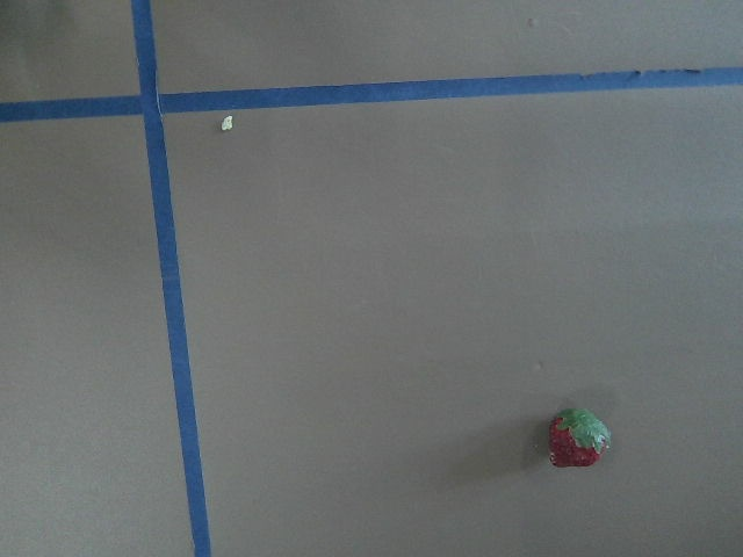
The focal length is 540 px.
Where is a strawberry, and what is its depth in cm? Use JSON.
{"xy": [578, 435], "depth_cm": 29.8}
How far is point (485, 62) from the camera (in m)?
0.291
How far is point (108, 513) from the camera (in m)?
0.311
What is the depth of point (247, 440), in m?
0.311
